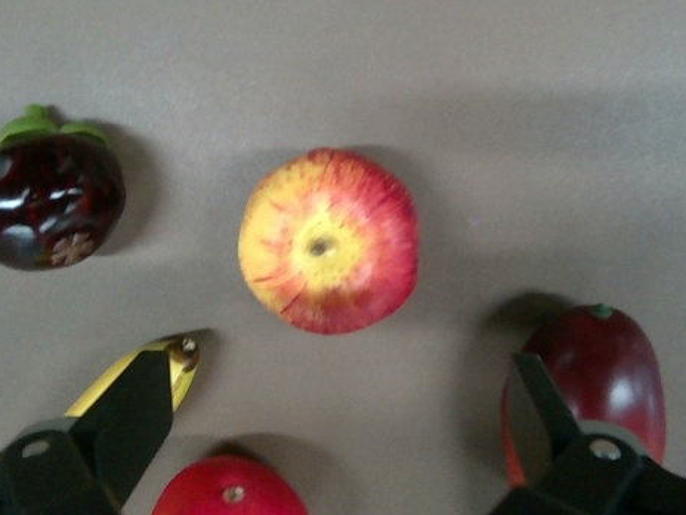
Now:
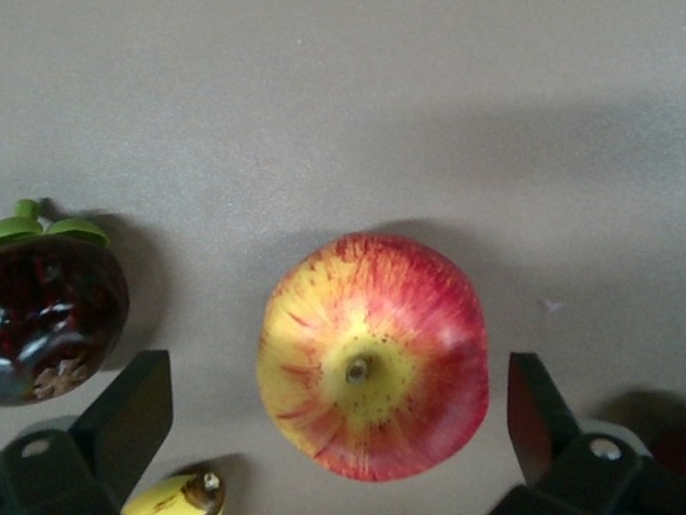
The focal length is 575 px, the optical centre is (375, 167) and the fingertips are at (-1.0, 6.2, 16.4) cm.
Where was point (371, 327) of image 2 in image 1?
[332, 215]
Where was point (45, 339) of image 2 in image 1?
[59, 217]
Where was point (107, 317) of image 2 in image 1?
[111, 203]
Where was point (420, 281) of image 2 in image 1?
[372, 184]
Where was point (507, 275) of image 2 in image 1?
[439, 195]
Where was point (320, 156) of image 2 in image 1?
[294, 87]
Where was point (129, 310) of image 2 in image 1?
[125, 202]
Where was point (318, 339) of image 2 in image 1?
[291, 221]
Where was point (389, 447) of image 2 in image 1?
[339, 306]
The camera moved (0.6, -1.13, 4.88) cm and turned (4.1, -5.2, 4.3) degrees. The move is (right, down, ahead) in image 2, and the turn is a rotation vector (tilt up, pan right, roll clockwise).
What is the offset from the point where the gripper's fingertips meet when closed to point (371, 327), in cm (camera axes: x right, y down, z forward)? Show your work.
In image 1: (332, 215)
Lens distortion: small
With the camera's turn undone = (332, 215) rotated by (-4.1, 5.2, -4.3) degrees = (389, 258)
Parallax in y = 258 - 327 = -69 px
Pixels from centre = 258 - 167 = 91 px
Depth = (focal length × move down - pixels from centre × move ahead) / parallax = (575 × (-1.13) - 91 × 4.88) / (-69) = (-649.75 - 444.08) / (-69) = -1093.83 / (-69) = 15.9 cm
Right of the camera = (x - centre x) × depth / focal length = (371 - 375) × 15.9 / 575 = -0.1 cm
Down from the camera = (y - centre y) × depth / focal length = (327 - 167) × 15.9 / 575 = 4.4 cm
From the fingertips = (right, down, depth) - fingertips = (-0.1, 4.4, 15.9) - (-1.0, 6.2, 16.4) = (0.9, -1.8, -0.5) cm
Between the fingers? no
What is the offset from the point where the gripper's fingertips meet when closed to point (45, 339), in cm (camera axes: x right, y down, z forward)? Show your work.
In image 1: (59, 217)
Lens distortion: small
With the camera's turn undone = (59, 217) rotated by (-4.1, 5.2, -4.3) degrees = (127, 277)
Parallax in x = 127 - 45 = 82 px
Pixels from centre = 127 - 375 = -248 px
Depth = (focal length × move right - pixels from centre × move ahead) / parallax = (575 × 0.6 - (-248) × 4.88) / 82 = (345 - (-1210.24)) / 82 = 1555.24 / 82 = 19.0 cm
Right of the camera ≈ -11.1 cm
Down from the camera ≈ 5.7 cm
From the fingertips = (right, down, depth) - fingertips = (-11.1, 5.7, 19.0) - (-1.0, 6.2, 16.4) = (-10.1, -0.5, 2.6) cm
Between the fingers? no
